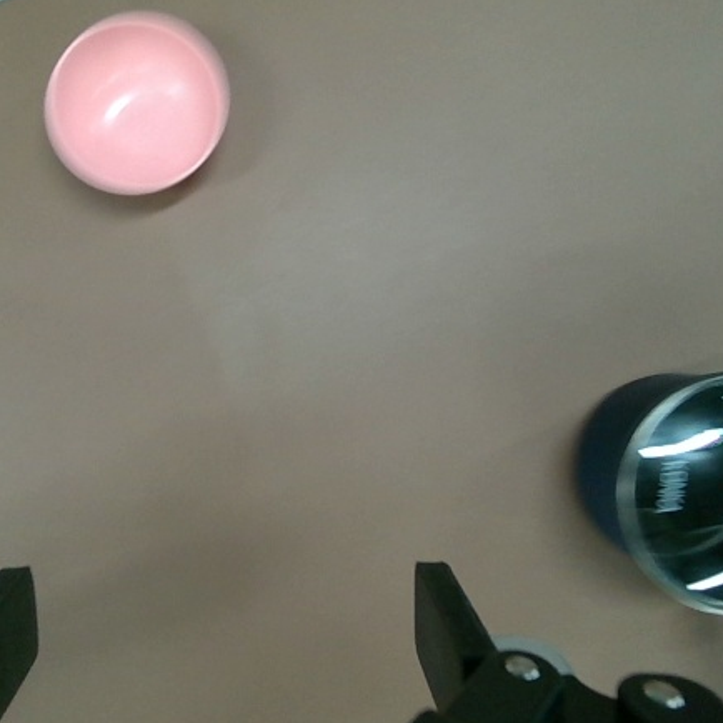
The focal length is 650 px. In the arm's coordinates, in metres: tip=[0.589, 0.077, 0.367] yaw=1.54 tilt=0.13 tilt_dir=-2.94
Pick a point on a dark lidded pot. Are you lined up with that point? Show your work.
Dark lidded pot: pixel (688, 492)
Spot straight below the gripper: (266, 418)
Gap right in the image ≈ 0.291 m
Gap up in the image ≈ -0.044 m
Image right, in the arm's axes = (cos(yaw), sin(yaw)) = (cos(1.54), sin(1.54)) = (0.031, 1.000)
Image up, in the arm's axes = (-sin(yaw), cos(yaw)) = (-1.000, 0.031)
Move = gap right × image right + gap up × image up = 0.291 × (0.031, 1.000) + (-0.044) × (-1.000, 0.031) = (0.053, 0.290) m
New position = tip + move = (0.589, 0.077) + (0.053, 0.290) = (0.642, 0.367) m
Distance to move = √(0.053² + 0.290²) = 0.295 m
Lined up (within 0.02 m)? 0.295 ≥ 0.02, so no
